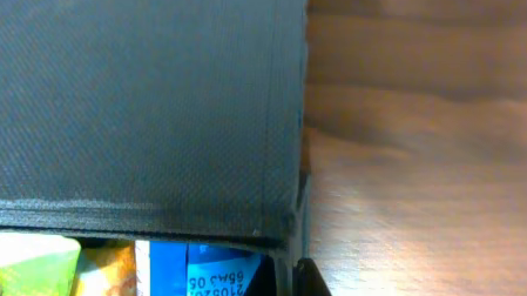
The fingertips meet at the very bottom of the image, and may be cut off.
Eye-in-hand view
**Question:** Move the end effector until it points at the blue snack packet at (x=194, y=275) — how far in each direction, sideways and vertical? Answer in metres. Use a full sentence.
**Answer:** The end effector points straight at the blue snack packet at (x=194, y=275) after shifting 0.021 meters left and 0.003 meters up.

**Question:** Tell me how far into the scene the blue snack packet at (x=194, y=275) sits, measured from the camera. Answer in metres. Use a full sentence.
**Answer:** The range from the camera to the blue snack packet at (x=194, y=275) is 0.095 meters.

